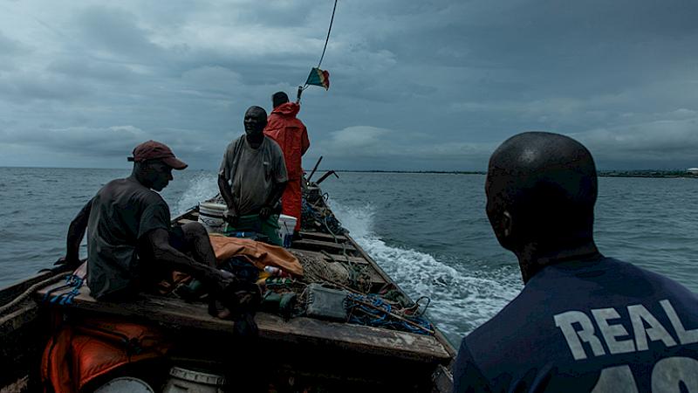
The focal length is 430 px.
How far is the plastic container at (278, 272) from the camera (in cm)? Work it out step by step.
Opposite edges: (264, 272), (290, 275)
Physical span ≈ 23.2 cm
Span in pixels = √((290 - 264)² + (275 - 272)²) = 26 px
Distance = focal length · physical span / span in pixels = 430 · 23.2 / 26 = 383.7 cm
